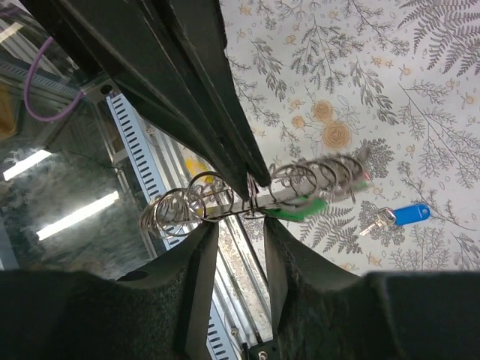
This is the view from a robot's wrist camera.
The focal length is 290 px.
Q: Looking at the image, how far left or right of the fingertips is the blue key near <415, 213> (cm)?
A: 23.4 cm to the right
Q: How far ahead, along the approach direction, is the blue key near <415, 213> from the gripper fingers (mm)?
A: roughly 141 mm
